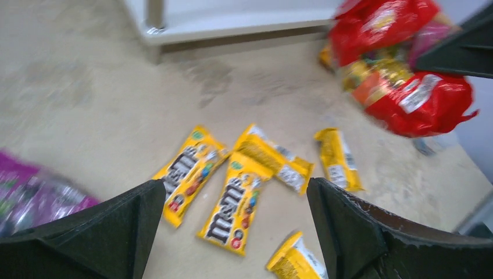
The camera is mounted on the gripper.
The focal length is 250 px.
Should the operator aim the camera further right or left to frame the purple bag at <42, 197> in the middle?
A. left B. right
A.
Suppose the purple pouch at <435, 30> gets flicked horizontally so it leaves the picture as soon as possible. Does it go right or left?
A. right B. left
A.
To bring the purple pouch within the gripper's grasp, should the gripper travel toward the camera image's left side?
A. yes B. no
B.
